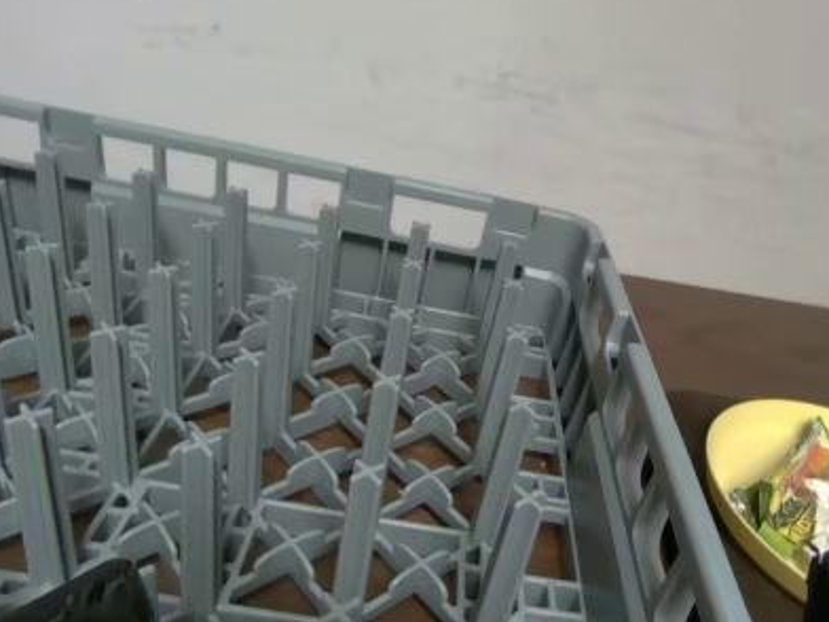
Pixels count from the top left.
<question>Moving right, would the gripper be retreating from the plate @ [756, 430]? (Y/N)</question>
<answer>N</answer>
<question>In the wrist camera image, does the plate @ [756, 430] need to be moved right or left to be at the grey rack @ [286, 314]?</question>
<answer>left</answer>
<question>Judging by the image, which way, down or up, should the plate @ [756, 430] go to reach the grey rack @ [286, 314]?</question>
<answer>up</answer>
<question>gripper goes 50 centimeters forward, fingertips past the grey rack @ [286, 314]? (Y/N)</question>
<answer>Y</answer>
